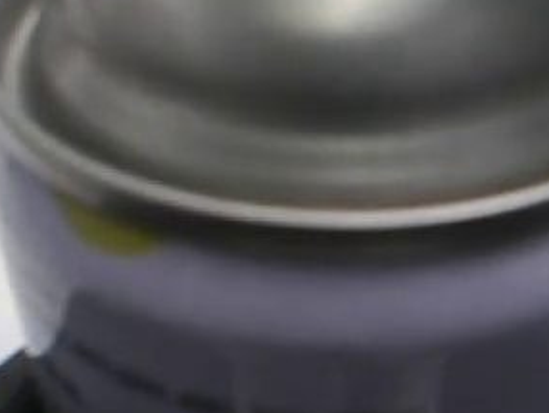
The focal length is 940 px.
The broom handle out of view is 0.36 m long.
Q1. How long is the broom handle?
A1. The broom handle is 0.36 m long.

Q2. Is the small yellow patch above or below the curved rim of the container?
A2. Below

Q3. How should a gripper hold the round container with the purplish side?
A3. Grip it evenly around its curved side, firmly enough not to slip but without squeezing hard enough to dent it.

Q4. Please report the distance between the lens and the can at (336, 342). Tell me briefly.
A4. 7.5 cm, roughly.

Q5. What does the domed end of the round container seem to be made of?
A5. Shiny grey metal

